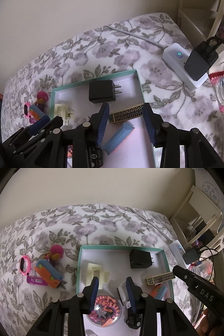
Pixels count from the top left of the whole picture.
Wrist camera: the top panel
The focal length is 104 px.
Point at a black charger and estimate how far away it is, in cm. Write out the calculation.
Pixel: (101, 91)
Endpoints: (88, 93), (115, 90)
Span in pixels = sqrt((115 - 88)**2 + (93 - 90)**2) = 27 px
True span ~ 5.6 cm
Distance from the camera = focal length * true span / span in pixels = 104 * 5.6 / 27 = 21.6 cm
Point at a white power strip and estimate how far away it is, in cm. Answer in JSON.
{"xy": [181, 64], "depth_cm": 19.5}
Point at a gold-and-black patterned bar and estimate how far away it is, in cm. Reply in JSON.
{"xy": [126, 114], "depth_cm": 16.9}
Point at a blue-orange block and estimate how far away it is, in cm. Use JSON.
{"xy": [118, 137], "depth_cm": 14.5}
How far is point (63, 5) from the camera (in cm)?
25.6
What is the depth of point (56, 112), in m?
0.197
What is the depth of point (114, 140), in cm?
14.4
